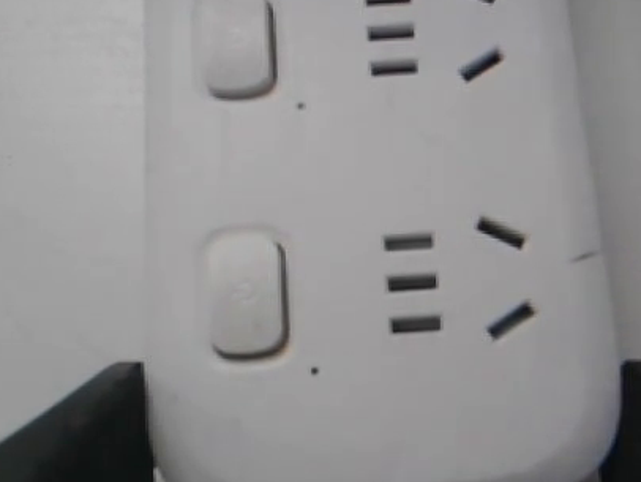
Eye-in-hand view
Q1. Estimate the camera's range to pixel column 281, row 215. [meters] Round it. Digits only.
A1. 0.12

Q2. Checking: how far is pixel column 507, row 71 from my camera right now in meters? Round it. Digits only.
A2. 0.12

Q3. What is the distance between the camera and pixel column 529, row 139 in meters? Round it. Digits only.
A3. 0.12

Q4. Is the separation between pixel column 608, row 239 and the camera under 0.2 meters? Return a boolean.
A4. True

